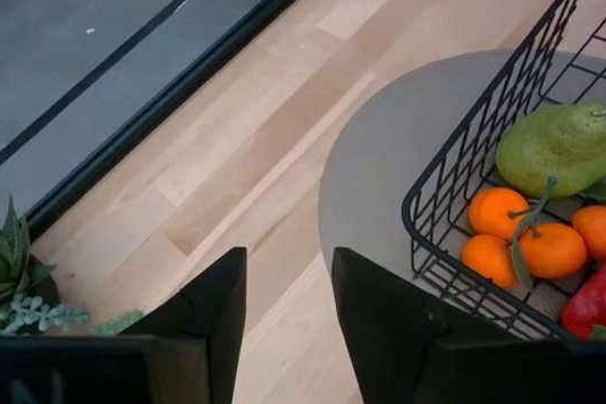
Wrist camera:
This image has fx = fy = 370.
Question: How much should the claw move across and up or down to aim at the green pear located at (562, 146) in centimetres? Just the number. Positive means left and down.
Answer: -22.0, -0.4

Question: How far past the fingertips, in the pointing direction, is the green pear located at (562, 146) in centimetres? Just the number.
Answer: 17.3

